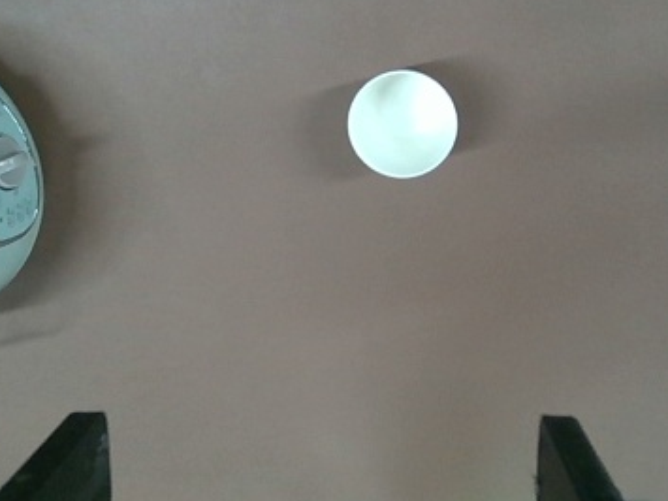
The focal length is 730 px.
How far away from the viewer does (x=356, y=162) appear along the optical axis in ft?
1.988

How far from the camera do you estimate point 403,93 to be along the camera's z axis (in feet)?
1.843

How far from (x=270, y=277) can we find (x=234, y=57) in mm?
193

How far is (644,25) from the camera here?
1.784 ft

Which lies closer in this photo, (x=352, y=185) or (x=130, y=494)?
(x=352, y=185)

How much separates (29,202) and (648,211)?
50.0cm

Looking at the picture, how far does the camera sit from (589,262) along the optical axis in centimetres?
61.9

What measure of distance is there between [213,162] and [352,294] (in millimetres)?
166

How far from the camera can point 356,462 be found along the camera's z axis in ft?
2.336

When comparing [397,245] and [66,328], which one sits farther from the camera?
[66,328]

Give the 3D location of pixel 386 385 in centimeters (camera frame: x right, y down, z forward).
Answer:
(4.9, 12.1, 67.9)

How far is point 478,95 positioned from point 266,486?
42.4cm

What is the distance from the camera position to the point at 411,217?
2.030ft

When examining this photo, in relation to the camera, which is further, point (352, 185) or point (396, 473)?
point (396, 473)

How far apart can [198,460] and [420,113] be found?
400 mm

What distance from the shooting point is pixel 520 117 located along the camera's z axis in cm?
57.9

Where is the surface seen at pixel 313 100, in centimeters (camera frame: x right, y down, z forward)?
(-1.7, -12.3, 59.0)

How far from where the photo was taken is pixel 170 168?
2.036 feet

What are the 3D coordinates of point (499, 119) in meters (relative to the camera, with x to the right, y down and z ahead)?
(0.135, -0.107, 0.582)

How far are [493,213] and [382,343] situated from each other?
155mm

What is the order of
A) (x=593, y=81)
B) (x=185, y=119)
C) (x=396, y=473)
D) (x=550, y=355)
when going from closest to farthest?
1. (x=593, y=81)
2. (x=185, y=119)
3. (x=550, y=355)
4. (x=396, y=473)

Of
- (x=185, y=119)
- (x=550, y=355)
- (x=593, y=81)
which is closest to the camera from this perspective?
(x=593, y=81)

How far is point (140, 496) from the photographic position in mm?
747
